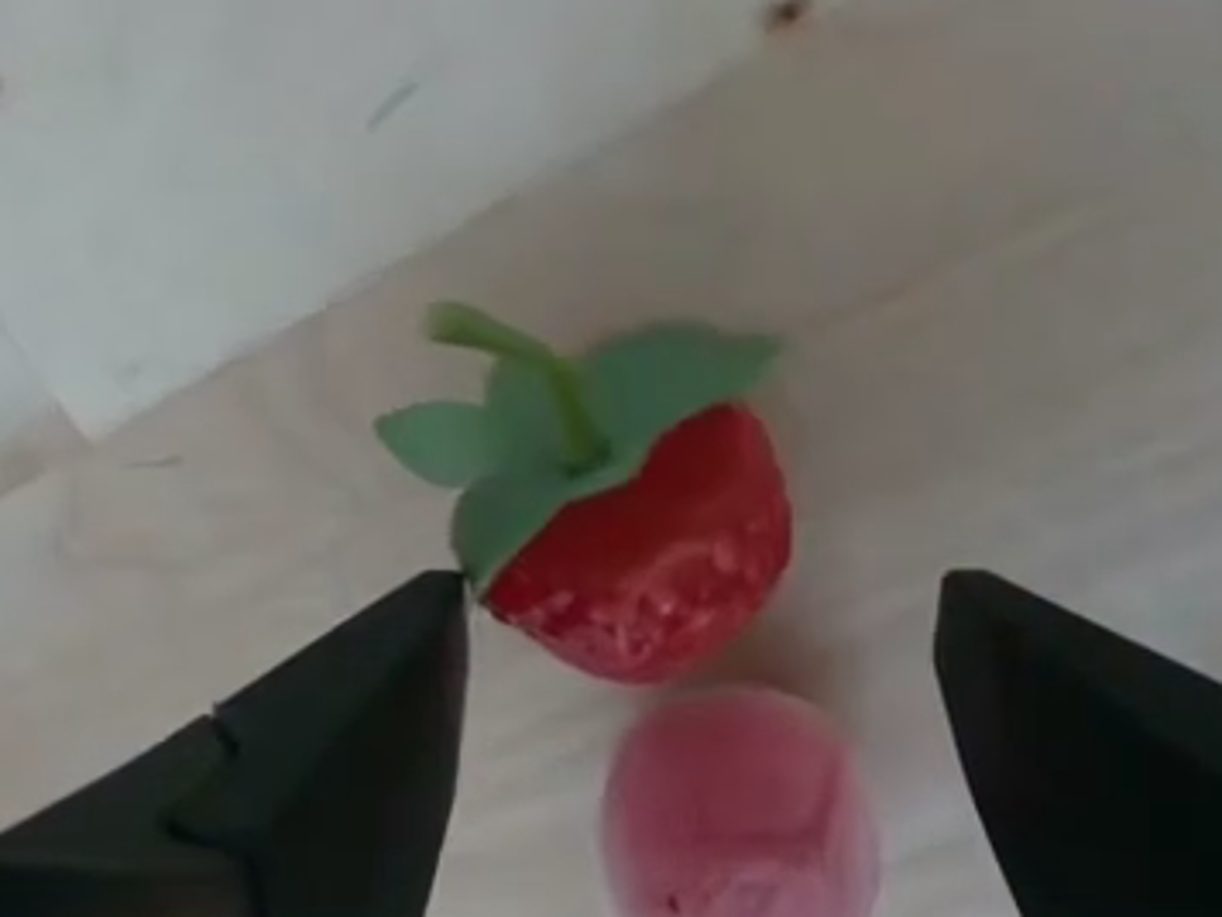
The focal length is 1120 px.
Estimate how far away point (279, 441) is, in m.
0.128
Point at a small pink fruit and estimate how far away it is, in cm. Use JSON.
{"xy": [743, 836], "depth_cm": 11.3}
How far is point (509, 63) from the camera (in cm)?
11.0
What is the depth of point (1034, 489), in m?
0.119
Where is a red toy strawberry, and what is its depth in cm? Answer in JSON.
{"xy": [643, 537], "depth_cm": 11.1}
